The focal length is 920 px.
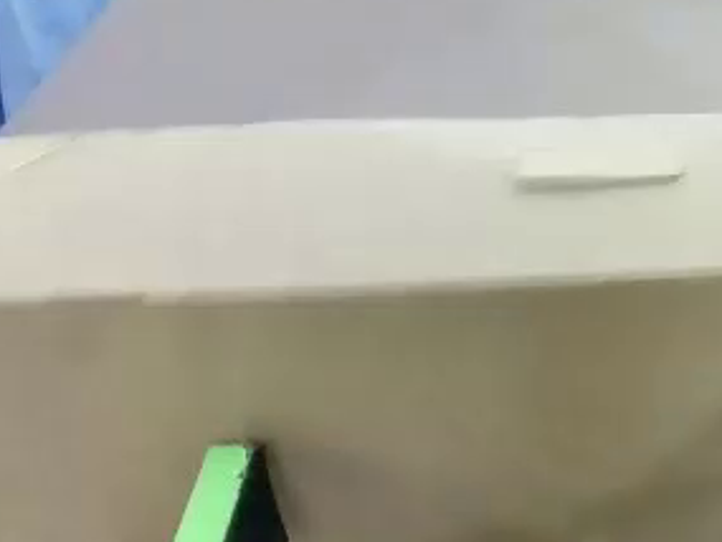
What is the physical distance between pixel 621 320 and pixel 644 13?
667 mm

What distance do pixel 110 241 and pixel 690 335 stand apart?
0.077 m

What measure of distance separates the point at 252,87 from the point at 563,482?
574 millimetres

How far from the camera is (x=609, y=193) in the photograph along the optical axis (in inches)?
4.58

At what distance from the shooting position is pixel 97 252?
0.387ft

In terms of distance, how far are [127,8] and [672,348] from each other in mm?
754

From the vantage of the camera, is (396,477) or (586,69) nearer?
(396,477)

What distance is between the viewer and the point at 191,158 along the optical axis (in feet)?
0.409

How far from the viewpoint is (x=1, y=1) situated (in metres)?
0.690

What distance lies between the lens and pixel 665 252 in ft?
0.366

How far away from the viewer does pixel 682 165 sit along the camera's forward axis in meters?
0.120

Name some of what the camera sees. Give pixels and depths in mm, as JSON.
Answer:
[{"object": "raised lid", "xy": [513, 333], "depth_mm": 114}]

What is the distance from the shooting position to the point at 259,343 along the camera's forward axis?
11.7 cm

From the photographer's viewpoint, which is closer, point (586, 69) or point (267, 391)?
point (267, 391)

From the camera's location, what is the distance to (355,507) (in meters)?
0.131

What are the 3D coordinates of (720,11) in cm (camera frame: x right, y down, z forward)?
(30.1, -22.0, 71.3)

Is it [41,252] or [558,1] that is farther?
[558,1]

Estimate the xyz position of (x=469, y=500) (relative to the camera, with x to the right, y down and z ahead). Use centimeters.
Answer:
(1.5, 3.3, 12.8)
